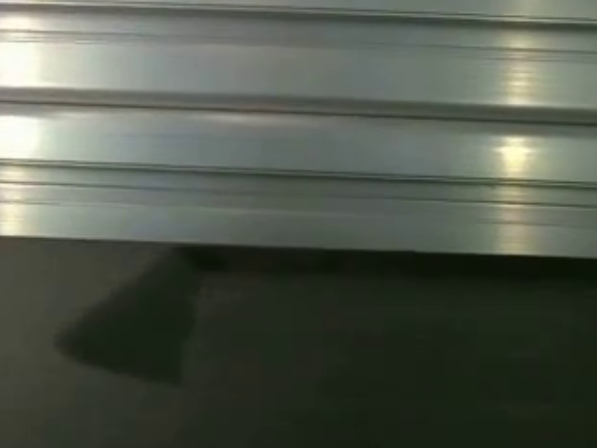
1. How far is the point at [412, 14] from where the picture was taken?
212 millimetres
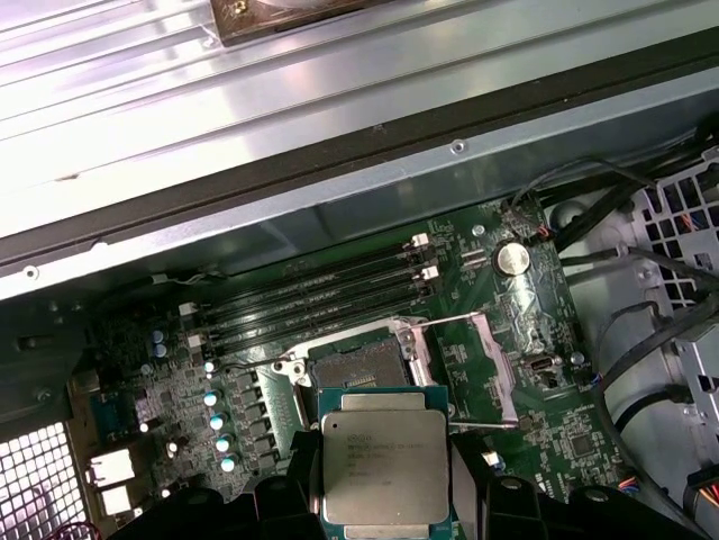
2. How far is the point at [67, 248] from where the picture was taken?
137 millimetres
